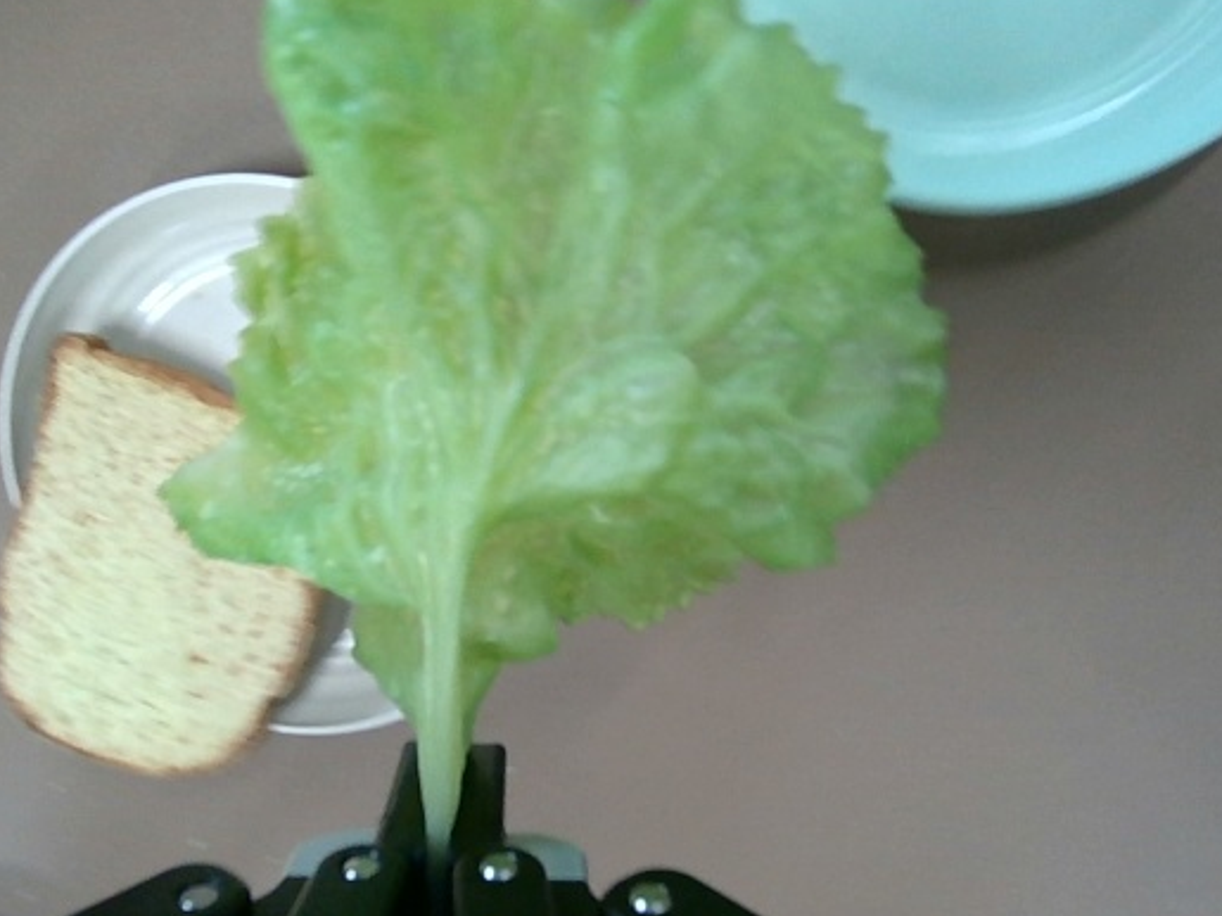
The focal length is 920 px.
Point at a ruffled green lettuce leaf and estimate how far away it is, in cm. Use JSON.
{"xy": [561, 369], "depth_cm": 12.9}
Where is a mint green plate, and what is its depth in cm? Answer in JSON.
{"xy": [988, 36], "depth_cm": 25.8}
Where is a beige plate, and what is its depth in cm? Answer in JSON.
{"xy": [160, 276], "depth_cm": 31.6}
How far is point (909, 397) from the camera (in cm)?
13.3
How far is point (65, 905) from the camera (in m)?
0.420
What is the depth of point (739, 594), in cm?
32.4
